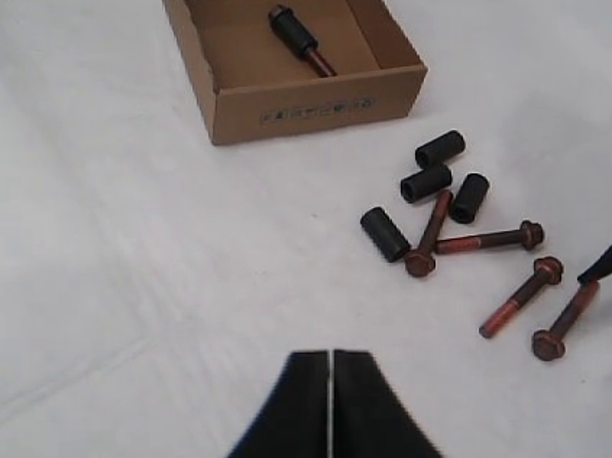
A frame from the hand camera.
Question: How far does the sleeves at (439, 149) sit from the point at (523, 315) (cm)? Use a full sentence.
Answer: The vector from the point at (523, 315) to the sleeves at (439, 149) has a length of 12.3cm.

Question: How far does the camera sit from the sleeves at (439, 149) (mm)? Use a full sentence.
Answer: The estimated depth of the sleeves at (439, 149) from the camera is 483mm.

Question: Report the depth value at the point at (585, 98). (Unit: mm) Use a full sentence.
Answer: The estimated depth of the point at (585, 98) from the camera is 555mm.

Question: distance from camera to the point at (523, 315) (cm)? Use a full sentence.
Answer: The estimated depth of the point at (523, 315) from the camera is 44.5cm.

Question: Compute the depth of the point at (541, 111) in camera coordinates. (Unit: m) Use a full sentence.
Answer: The distance from the camera to the point at (541, 111) is 0.539m.

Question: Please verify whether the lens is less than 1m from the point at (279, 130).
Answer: Yep

